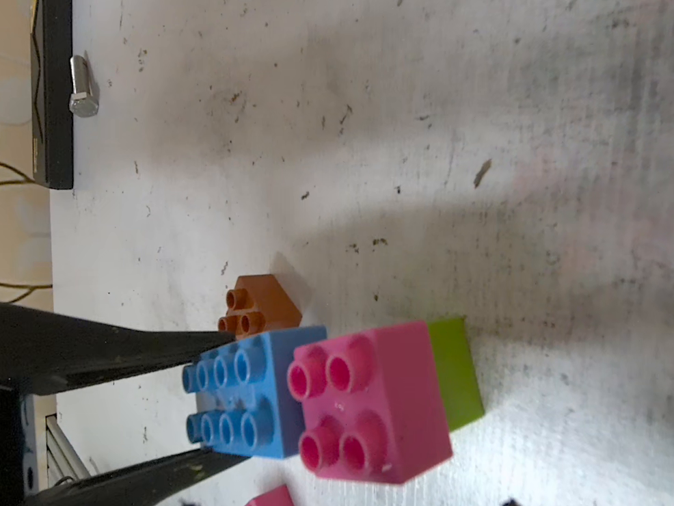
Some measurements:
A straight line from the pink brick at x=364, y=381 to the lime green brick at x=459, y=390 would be 4.7 cm long.
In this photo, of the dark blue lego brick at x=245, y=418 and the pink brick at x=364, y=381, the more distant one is the dark blue lego brick.
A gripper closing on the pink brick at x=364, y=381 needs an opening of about 3.6 cm.
